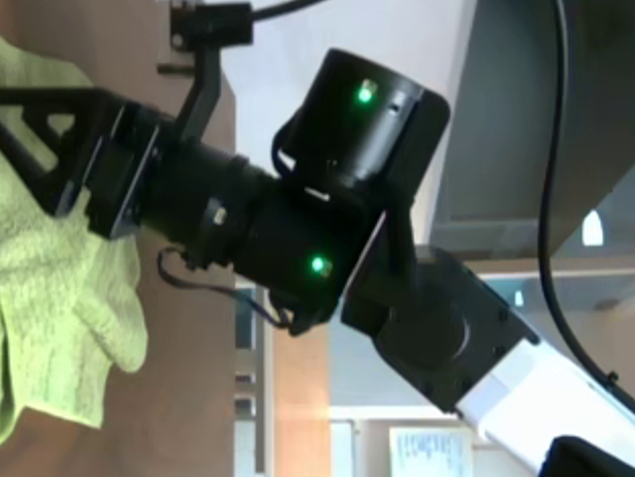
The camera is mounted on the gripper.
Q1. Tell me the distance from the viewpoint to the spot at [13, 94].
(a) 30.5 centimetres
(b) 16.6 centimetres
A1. (a)

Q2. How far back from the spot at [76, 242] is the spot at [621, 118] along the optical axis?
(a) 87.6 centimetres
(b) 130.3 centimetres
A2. (a)

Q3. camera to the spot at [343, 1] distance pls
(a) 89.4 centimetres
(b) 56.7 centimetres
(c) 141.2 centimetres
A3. (a)

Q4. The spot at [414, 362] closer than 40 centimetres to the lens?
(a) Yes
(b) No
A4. (a)

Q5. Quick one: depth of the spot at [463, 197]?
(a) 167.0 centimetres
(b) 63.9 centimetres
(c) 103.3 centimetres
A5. (a)

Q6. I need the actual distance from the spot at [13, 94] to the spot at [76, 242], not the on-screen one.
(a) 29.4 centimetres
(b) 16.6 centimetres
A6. (b)

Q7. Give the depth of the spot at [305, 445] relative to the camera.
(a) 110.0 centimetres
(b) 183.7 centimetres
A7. (b)

